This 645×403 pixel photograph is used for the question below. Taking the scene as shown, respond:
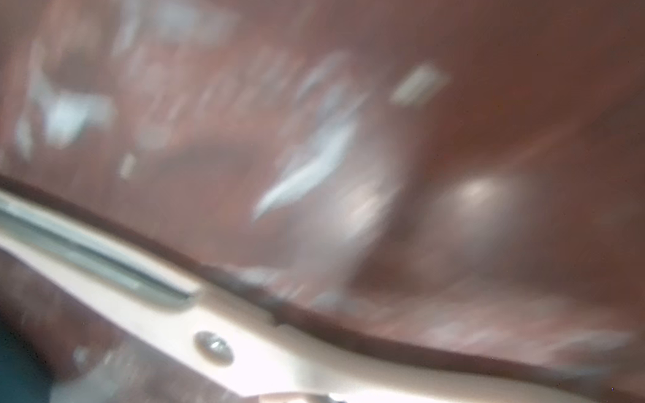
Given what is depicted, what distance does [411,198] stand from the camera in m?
0.074

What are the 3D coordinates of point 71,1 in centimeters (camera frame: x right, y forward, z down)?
(-4.6, 8.8, -3.5)

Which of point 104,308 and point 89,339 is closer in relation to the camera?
point 104,308

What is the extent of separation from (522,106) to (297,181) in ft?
0.149

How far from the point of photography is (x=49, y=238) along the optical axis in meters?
0.143

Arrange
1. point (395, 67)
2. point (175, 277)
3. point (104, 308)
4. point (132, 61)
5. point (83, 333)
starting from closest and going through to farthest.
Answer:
point (395, 67)
point (132, 61)
point (175, 277)
point (104, 308)
point (83, 333)

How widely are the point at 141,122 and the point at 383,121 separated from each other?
0.056 metres

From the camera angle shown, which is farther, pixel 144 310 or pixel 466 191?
pixel 144 310

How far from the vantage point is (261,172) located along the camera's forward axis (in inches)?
3.48

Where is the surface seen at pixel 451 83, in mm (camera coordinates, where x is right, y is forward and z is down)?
(20, 59, -17)

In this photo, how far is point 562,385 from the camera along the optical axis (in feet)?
0.262

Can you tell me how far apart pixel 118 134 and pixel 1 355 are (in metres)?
0.144

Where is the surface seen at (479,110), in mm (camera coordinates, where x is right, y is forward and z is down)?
(24, 59, -13)

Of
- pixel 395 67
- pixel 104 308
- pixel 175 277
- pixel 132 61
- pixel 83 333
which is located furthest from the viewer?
pixel 83 333

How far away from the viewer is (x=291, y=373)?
4.46 inches

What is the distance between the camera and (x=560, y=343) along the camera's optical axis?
74 millimetres

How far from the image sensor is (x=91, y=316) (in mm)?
168

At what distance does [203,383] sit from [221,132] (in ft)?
0.335

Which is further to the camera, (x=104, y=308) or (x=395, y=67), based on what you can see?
(x=104, y=308)

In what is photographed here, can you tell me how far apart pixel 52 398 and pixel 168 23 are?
0.238 meters

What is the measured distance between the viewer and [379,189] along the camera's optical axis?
76 mm

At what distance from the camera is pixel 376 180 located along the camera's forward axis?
75mm

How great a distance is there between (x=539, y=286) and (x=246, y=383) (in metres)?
0.090
